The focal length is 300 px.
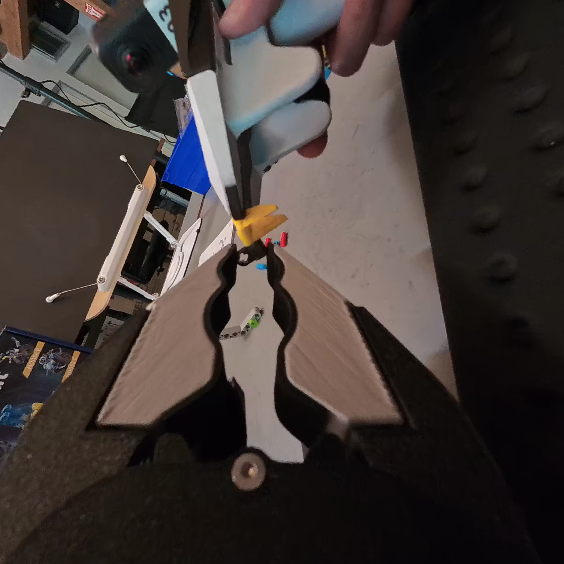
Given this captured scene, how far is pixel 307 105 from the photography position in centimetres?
16.0

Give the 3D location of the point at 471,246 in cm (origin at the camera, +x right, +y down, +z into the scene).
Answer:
(7.0, -1.4, 12.1)

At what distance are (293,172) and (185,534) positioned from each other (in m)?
0.328

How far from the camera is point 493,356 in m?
0.103

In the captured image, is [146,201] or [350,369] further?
[146,201]

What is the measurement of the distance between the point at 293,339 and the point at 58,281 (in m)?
0.552

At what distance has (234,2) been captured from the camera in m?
0.131

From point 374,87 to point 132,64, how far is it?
0.188 meters

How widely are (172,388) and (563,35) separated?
181 mm

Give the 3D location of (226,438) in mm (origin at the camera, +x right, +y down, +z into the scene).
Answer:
(-43, 117, 227)

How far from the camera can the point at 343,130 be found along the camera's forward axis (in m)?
0.271

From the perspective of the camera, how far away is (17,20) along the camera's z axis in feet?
11.311

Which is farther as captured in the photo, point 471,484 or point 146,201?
point 146,201

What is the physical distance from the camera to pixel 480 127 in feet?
0.444

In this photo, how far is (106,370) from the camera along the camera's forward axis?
70mm

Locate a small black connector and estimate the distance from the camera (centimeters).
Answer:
(249, 255), 13.8 centimeters

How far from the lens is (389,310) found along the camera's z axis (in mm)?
165

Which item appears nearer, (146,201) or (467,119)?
(467,119)
